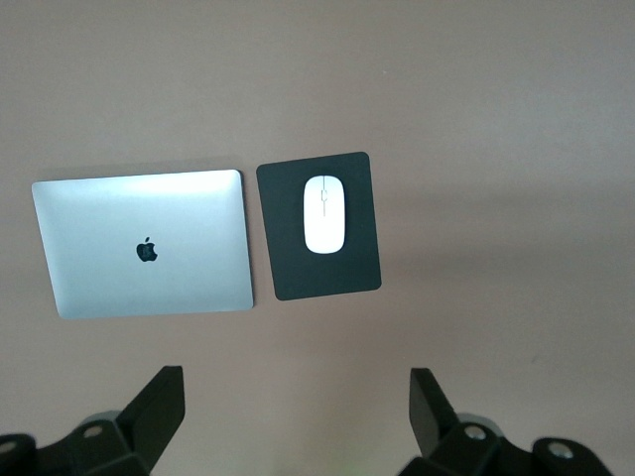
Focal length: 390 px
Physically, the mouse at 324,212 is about 4.4 inches in length.
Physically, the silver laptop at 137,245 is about 12.0 inches in length.
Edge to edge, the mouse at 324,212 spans 2.3 inches.
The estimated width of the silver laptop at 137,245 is 8.3 inches.
